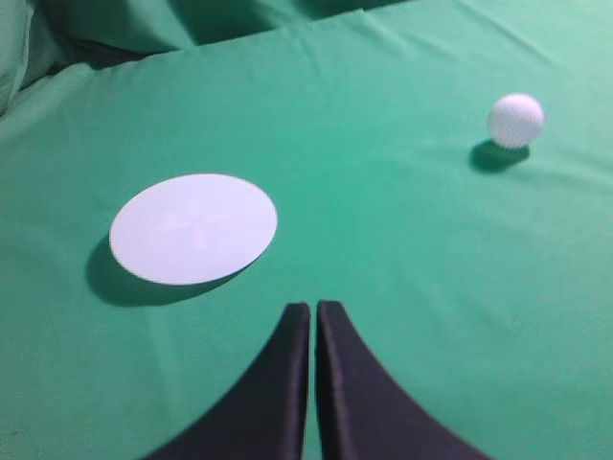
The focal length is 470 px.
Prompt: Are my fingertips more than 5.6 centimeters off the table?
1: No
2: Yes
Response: 2

